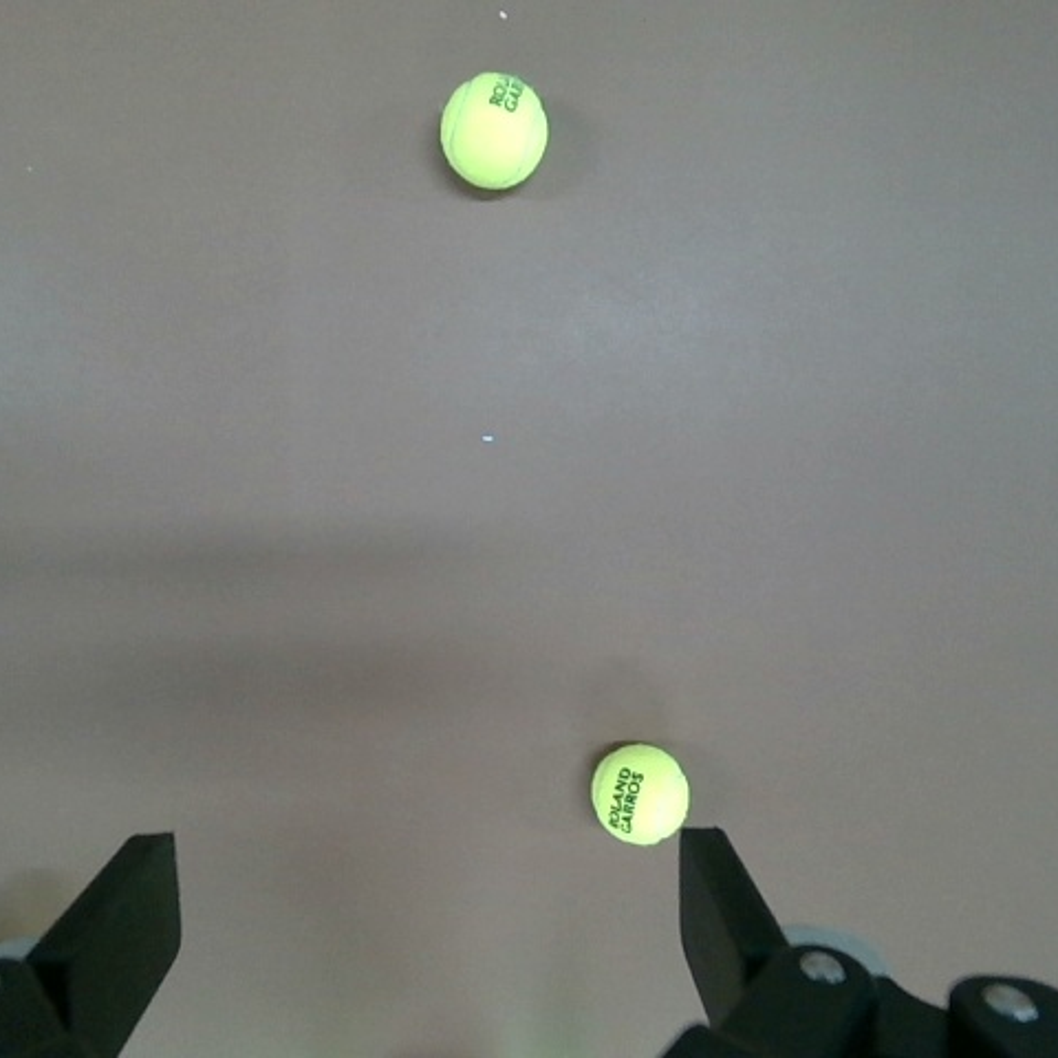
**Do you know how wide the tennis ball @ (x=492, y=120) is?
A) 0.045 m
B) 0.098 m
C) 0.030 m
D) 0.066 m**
D

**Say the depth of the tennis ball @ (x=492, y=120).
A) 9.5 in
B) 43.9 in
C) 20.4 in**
C

